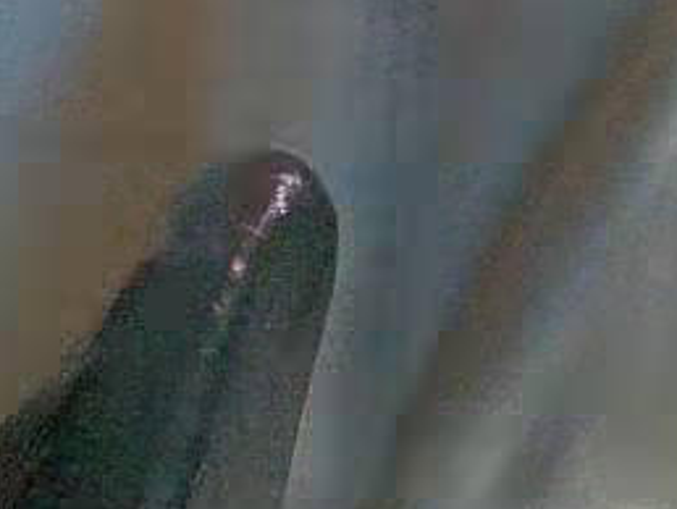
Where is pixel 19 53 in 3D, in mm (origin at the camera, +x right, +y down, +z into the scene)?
(-96, -61, 327)

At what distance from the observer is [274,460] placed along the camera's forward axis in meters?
0.080

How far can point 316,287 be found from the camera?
94 millimetres

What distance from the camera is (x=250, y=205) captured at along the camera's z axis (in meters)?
0.086

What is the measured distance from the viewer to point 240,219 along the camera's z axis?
0.084 metres

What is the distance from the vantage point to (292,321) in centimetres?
8.3

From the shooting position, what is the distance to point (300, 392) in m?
0.088

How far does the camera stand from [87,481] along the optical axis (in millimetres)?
64

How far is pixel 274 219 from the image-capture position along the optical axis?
85mm

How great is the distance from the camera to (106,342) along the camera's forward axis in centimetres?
7.3

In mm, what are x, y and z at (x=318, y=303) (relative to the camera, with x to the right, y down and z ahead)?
(-2, 4, 94)

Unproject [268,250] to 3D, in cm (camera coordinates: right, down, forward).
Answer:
(-0.5, 0.0, 8.1)
